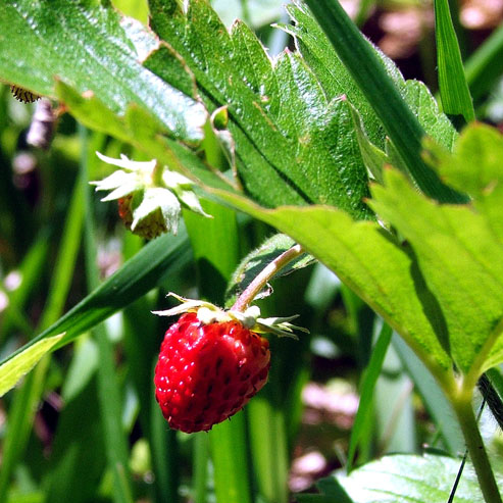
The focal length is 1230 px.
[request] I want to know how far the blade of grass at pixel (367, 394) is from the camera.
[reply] It's about 170 millimeters away.
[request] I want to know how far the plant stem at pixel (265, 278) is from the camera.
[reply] It's about 133 millimeters away.
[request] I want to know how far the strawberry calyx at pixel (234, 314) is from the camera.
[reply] It's about 139 millimeters away.
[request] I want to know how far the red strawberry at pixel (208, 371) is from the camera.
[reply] It's about 140 millimeters away.
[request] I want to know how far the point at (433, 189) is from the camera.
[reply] It's about 129 millimeters away.
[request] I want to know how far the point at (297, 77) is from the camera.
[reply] It's about 129 millimeters away.
